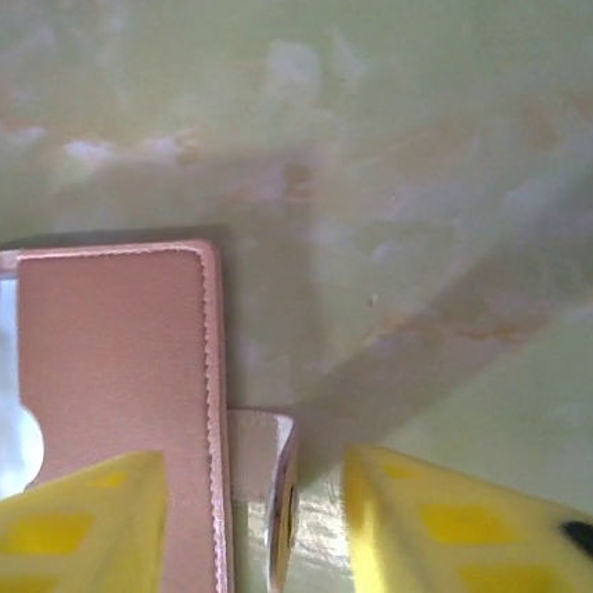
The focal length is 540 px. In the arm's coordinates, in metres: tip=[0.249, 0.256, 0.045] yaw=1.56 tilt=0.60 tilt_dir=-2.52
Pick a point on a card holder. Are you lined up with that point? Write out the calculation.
Card holder: pixel (105, 367)
Going straight down, the gripper lands at: (308, 422)
Gap right in the picture ≈ -0.051 m
Gap up in the picture ≈ 0.012 m
Picture right, in the arm's axes = (cos(yaw), sin(yaw)) = (cos(1.56), sin(1.56)) = (0.011, 1.000)
Picture up, in the arm's axes = (-sin(yaw), cos(yaw)) = (-1.000, 0.011)
Move = gap right × picture right + gap up × picture up = -0.051 × (0.011, 1.000) + 0.012 × (-1.000, 0.011) = (-0.013, -0.051) m
New position = tip + move = (0.249, 0.256) + (-0.013, -0.051) = (0.236, 0.205) m
Distance to move = √((-0.013)² + (-0.051)²) = 0.053 m
Lined up (within 0.02 m)? 0.053 ≥ 0.02, so no
